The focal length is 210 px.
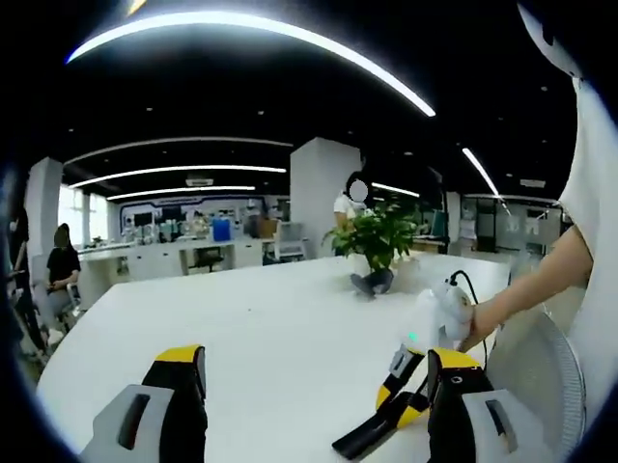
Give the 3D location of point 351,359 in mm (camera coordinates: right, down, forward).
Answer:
(67, 225, 367)

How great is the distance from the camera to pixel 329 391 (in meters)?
0.282

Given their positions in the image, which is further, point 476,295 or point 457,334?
point 476,295

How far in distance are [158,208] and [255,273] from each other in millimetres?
4744

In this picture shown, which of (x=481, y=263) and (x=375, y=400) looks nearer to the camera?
(x=375, y=400)

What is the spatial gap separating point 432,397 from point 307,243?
3.149m

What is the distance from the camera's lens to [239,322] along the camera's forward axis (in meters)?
0.515

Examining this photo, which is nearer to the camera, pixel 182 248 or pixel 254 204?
pixel 182 248

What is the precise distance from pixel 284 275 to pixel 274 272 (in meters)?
0.079

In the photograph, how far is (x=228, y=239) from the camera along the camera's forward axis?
9.563 feet

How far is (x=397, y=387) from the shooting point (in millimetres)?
215

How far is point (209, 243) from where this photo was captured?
8.383 ft

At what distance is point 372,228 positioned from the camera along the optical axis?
77.5 centimetres

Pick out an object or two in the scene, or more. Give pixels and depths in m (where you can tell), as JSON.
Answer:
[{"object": "white rounded housing", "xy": [437, 319], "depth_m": 0.153}, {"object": "short white sleeve", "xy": [596, 183]}]

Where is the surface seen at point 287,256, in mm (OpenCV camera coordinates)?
(-470, 115, 2986)

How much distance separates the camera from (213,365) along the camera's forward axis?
12.66 inches

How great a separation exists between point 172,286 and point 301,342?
0.713m

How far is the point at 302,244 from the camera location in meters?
3.155
